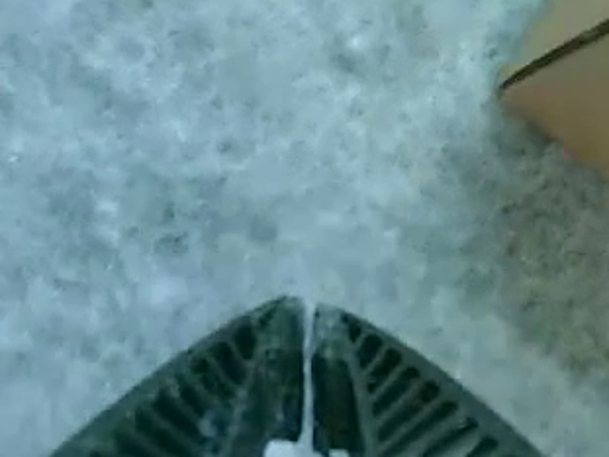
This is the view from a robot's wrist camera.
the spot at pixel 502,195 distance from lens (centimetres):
15.4
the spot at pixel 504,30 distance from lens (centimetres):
15.7
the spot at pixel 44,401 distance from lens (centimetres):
13.5
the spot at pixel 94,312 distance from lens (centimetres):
13.8
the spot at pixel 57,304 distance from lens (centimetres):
13.7
